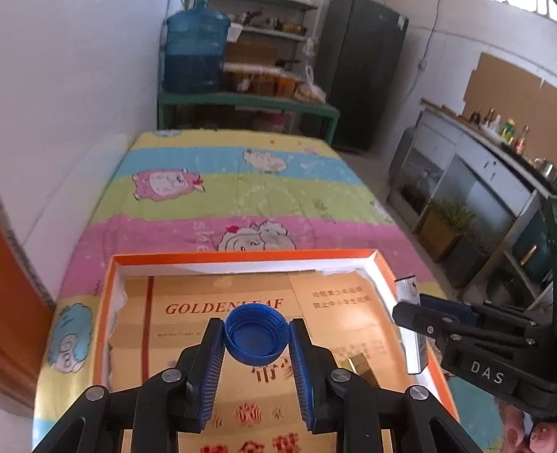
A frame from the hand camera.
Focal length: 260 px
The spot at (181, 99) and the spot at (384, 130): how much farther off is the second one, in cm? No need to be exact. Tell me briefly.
It's 133 centimeters farther away.
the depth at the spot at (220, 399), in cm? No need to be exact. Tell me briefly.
Roughly 16 centimeters.
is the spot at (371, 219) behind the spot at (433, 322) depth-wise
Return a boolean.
true
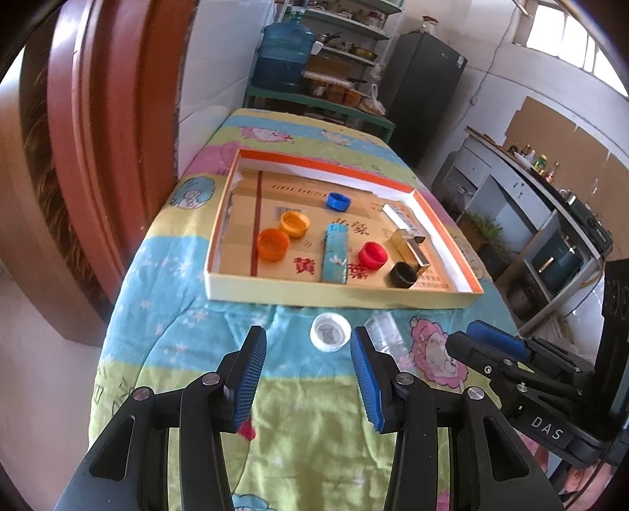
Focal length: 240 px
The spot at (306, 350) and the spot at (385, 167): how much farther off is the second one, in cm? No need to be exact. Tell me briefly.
It's 35 centimeters farther away.
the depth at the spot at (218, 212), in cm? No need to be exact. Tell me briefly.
Roughly 20 centimeters.
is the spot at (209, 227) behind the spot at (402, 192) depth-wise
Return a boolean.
false
